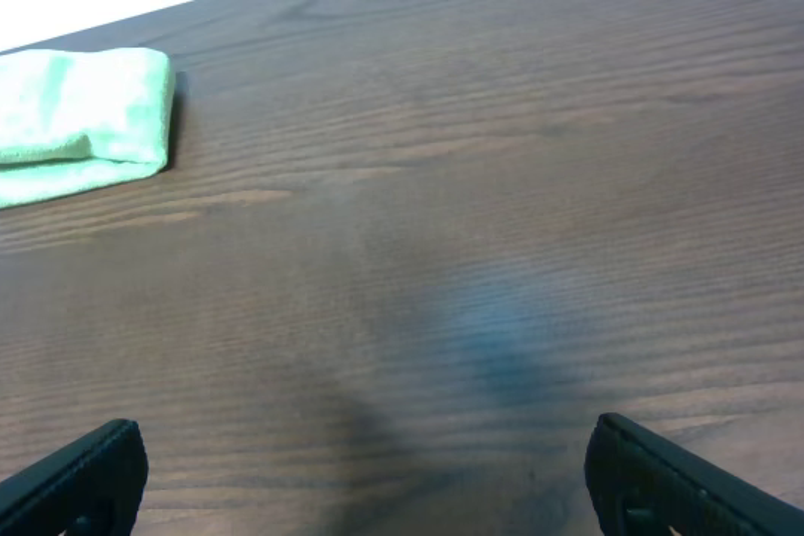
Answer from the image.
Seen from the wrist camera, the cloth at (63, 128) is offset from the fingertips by 209 millimeters left.
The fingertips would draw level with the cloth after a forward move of 279 millimeters.
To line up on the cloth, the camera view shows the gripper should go up.
